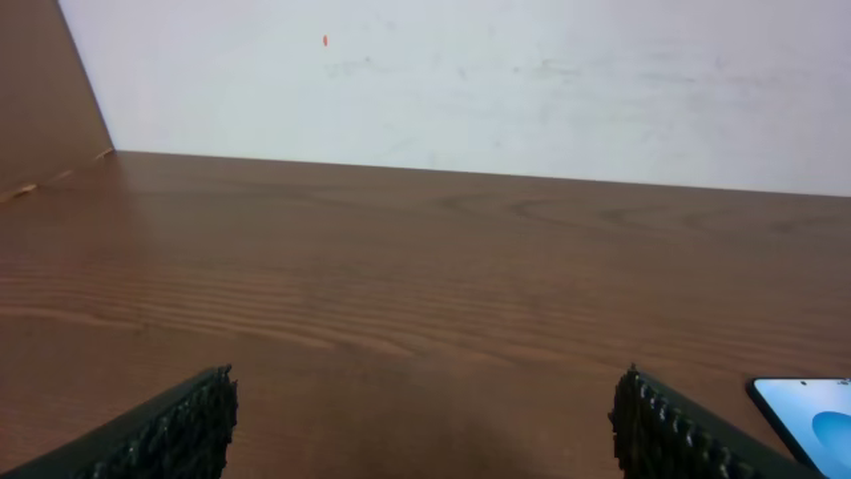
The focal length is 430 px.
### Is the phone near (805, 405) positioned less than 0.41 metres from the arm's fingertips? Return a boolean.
True

